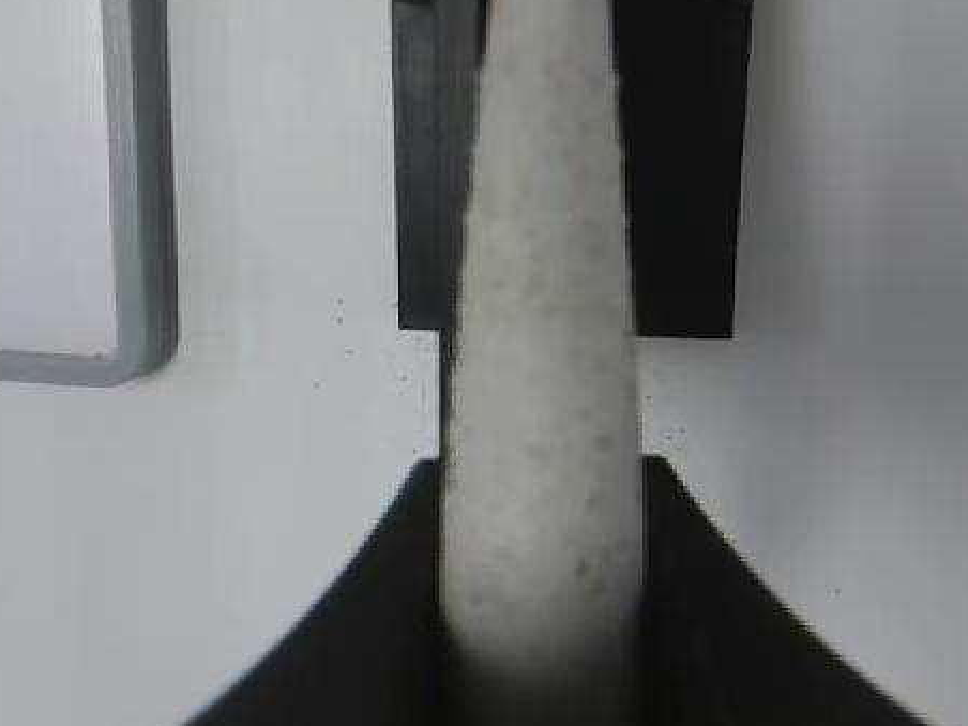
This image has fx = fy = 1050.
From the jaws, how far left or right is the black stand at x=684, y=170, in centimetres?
right by 3.4 cm
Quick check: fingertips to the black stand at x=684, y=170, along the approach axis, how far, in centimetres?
13.2 cm
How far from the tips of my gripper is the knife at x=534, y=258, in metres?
0.039 m
